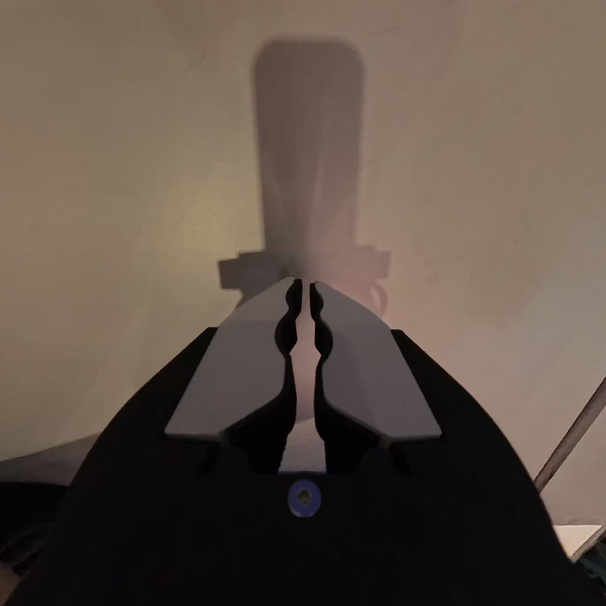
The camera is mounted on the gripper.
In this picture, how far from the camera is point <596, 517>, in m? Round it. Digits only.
0.34
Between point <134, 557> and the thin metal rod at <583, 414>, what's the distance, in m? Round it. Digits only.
0.35
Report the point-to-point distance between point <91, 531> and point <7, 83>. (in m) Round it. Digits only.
0.16
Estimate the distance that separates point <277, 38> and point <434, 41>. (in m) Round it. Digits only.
0.07
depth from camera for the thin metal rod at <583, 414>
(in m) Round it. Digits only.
0.25
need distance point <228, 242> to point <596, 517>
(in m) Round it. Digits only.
0.54
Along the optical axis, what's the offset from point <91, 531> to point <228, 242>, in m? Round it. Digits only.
0.10
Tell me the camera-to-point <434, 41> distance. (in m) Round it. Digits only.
0.12
